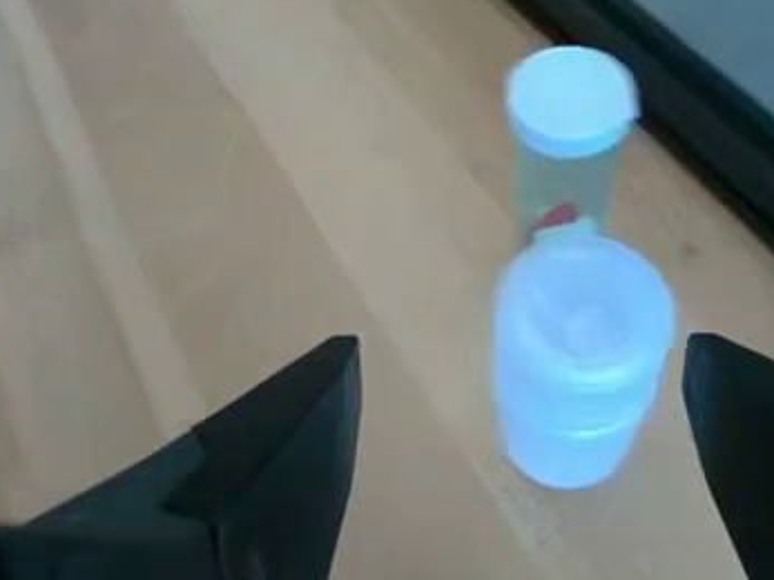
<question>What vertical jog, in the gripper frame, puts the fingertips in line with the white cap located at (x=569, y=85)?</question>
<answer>It's 3.4 centimeters up.</answer>
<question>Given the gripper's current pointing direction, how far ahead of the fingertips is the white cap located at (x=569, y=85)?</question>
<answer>About 5.9 centimeters along the axis.</answer>
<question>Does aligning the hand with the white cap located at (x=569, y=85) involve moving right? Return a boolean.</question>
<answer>True</answer>
